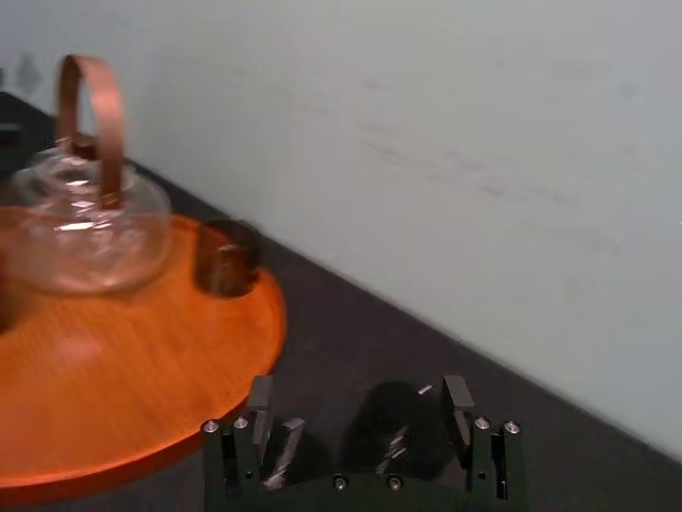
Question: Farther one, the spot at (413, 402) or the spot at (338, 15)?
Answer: the spot at (338, 15)

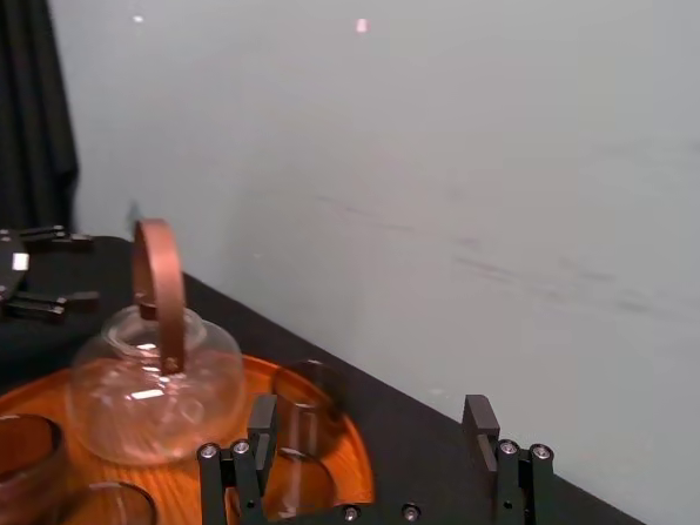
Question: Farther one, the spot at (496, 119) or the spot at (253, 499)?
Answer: the spot at (496, 119)

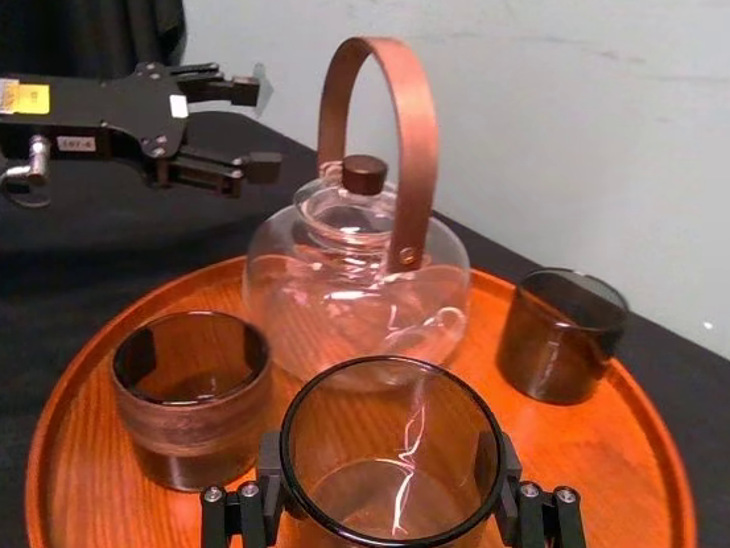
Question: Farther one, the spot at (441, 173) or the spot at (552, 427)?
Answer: the spot at (441, 173)

